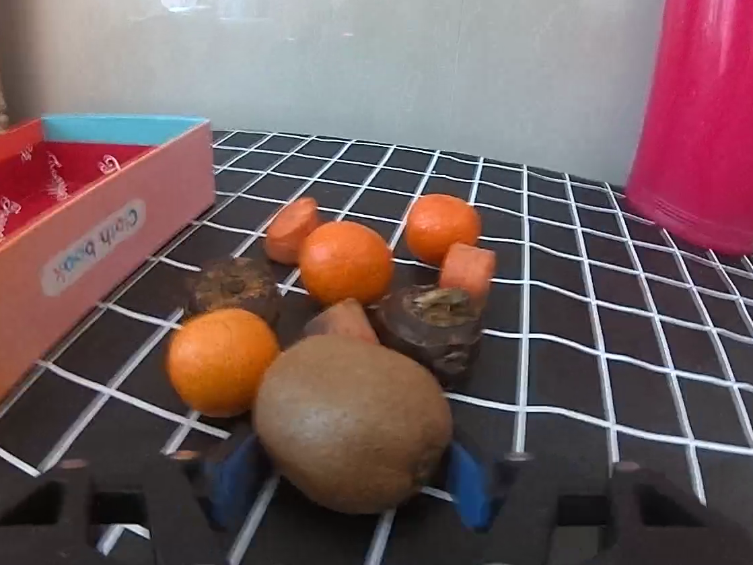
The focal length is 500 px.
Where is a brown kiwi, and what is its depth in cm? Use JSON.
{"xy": [354, 422], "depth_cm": 12.5}
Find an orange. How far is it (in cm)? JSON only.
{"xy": [220, 355], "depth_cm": 15.9}
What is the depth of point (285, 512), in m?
0.147
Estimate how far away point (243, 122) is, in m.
0.508
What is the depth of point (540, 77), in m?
0.400
